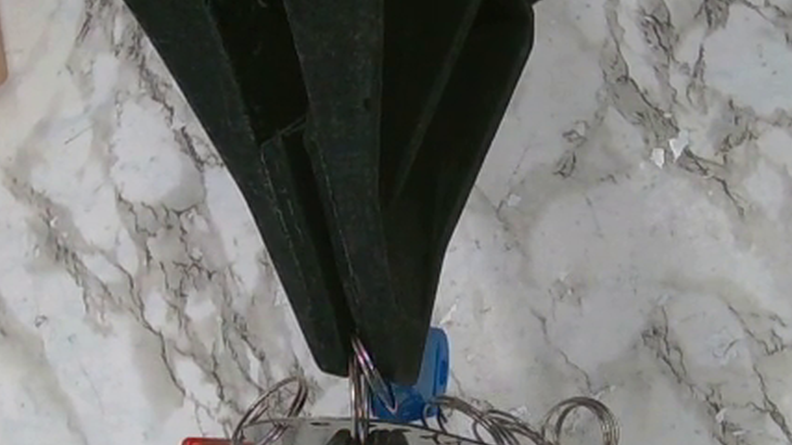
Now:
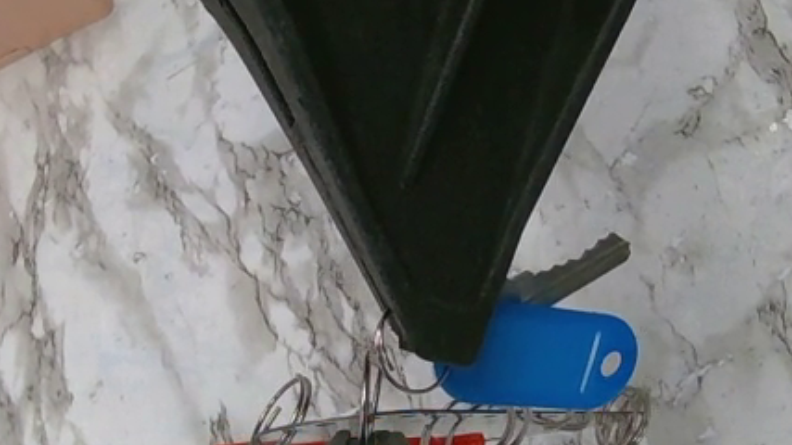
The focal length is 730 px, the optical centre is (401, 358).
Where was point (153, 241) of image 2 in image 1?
[54, 304]
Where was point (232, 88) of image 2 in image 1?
[130, 149]
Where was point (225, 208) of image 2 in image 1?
[127, 267]
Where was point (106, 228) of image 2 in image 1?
[6, 294]
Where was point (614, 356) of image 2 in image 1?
moved
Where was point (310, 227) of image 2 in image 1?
[213, 281]
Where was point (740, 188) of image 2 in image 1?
[617, 222]
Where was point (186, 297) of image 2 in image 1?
[90, 358]
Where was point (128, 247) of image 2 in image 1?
[29, 311]
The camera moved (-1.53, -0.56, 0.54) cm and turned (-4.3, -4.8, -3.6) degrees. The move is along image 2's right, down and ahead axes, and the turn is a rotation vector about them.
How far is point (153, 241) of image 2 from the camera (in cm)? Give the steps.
Match in image 1: (54, 304)
Lens distortion: small
Without the rotation = (54, 304) rotated by (4.3, 4.8, 3.6) degrees = (129, 232)
Disparity in x = 129 - 153 = -24 px
Pixels from centre = 129 - 401 = -272 px
Depth = (focal length · move right - pixels from centre · move ahead) / disparity = (730 · (-1.53) - (-272) · 0.54) / (-24) = (-1116.9 - (-146.88)) / (-24) = -970.02 / (-24) = 40.4 cm
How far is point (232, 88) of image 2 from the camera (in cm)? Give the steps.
Match in image 1: (130, 149)
Lens distortion: small
Without the rotation = (130, 149) rotated by (4.3, 4.8, 3.6) degrees = (207, 80)
Disparity in x = 207 - 232 = -25 px
Pixels from centre = 207 - 401 = -194 px
Depth = (focal length · move right - pixels from centre · move ahead) / disparity = (730 · (-1.53) - (-194) · 0.54) / (-25) = (-1116.9 - (-104.76)) / (-25) = -1012.14 / (-25) = 40.5 cm
